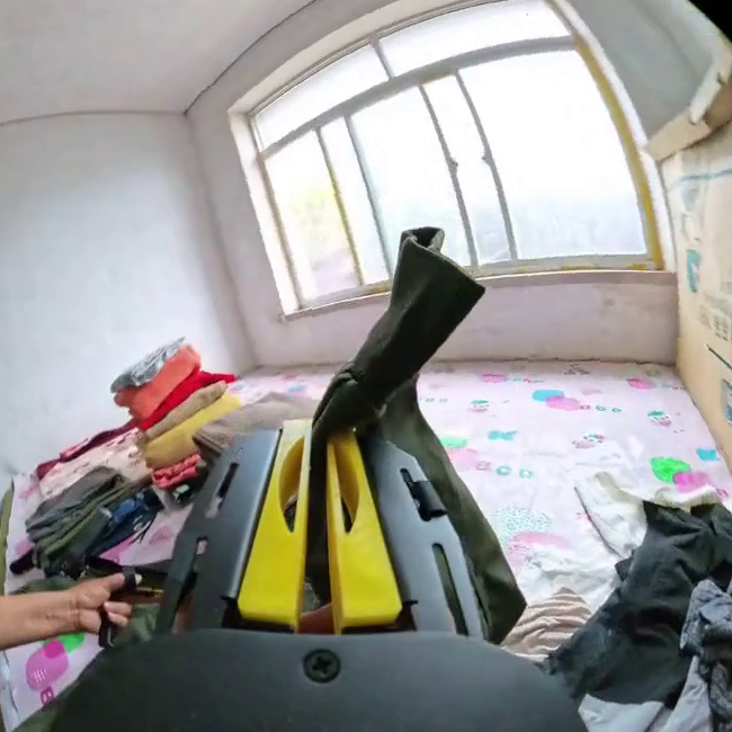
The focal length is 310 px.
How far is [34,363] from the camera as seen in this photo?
5.032 ft

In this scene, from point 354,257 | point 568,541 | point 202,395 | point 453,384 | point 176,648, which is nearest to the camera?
point 176,648

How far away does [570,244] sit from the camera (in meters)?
1.814

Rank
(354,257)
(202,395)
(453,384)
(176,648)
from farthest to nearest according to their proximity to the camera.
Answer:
1. (354,257)
2. (453,384)
3. (202,395)
4. (176,648)

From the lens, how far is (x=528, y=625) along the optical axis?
39.6cm

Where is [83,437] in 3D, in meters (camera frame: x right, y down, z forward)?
(-2.254, 0.493, 1.821)

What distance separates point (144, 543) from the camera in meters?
0.757

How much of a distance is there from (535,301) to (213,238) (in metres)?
3.032

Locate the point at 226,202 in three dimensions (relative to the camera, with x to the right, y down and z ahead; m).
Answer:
(-1.363, -1.761, 2.880)

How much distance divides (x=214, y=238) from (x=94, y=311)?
1495mm

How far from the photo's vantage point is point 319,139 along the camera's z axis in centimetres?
240.4

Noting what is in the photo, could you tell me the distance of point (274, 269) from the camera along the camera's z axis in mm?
2886

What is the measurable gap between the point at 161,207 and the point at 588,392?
3.637m

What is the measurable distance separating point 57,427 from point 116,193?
2140 millimetres

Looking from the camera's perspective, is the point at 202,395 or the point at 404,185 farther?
the point at 404,185

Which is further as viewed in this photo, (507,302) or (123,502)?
(507,302)

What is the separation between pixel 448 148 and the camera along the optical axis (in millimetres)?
1967

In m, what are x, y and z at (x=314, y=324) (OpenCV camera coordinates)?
(-0.455, -0.377, 2.826)

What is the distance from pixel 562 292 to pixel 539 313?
0.202 metres

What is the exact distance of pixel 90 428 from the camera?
1884 mm

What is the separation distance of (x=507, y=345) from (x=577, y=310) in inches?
20.41

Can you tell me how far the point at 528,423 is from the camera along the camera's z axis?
1199mm

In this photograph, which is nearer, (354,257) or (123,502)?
(123,502)
